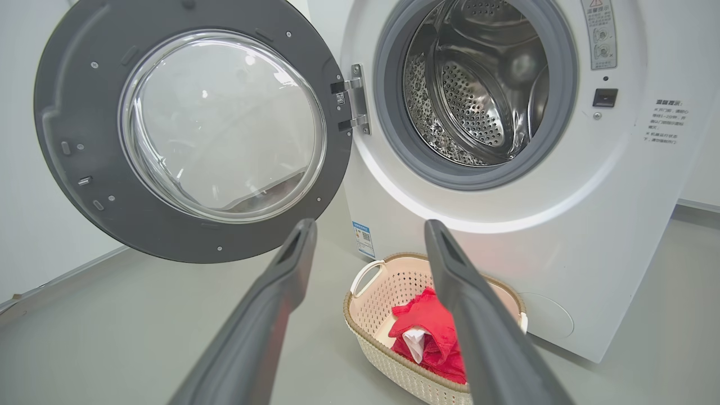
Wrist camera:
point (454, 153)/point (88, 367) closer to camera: Point (454, 153).
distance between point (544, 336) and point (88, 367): 101.7 cm.
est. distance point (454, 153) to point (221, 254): 42.7 cm.
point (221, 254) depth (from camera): 44.9 cm.
